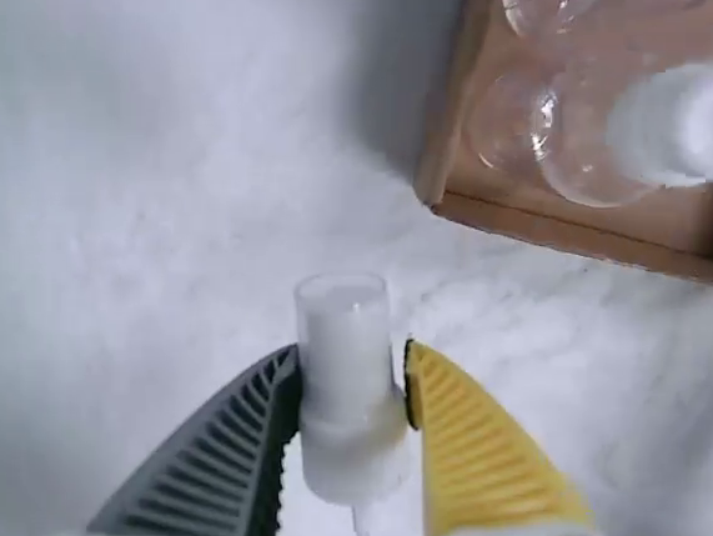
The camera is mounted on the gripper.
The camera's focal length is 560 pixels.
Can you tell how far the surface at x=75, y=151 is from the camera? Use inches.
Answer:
8.5
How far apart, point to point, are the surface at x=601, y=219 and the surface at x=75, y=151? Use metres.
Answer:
0.206
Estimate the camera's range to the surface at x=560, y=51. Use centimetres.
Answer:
20.5
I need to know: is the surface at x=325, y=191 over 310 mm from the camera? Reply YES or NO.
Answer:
NO
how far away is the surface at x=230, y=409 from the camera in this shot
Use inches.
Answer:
4.2
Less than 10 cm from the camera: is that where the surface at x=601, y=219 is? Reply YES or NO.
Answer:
NO
